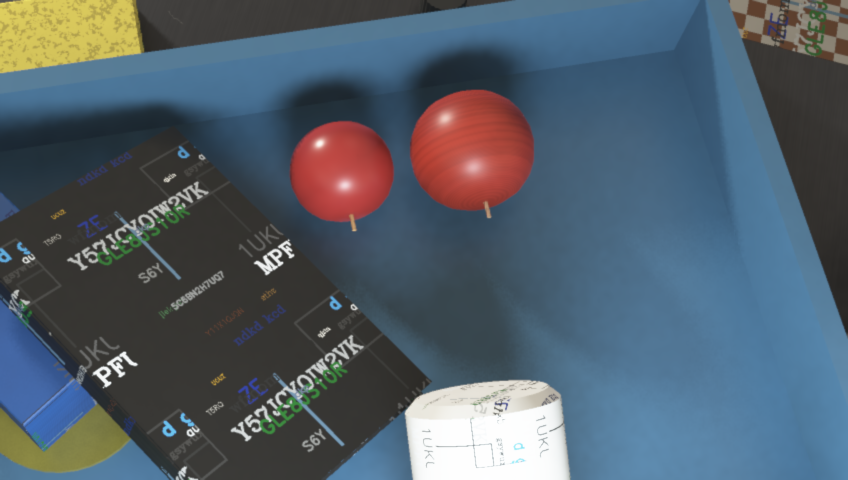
Give an estimate of the distance between point (595, 367) and point (403, 474). Measure in inches.
Answer:
5.4 inches.
camera to point (526, 22) distance pls
Measure in inches.
Answer:
32.2 inches.
camera to point (418, 285) distance pls
Measure in inches.
Answer:
32.1 inches.
What's the camera depth reading for point (478, 477)? Measure in inches.
Answer:
25.7 inches.
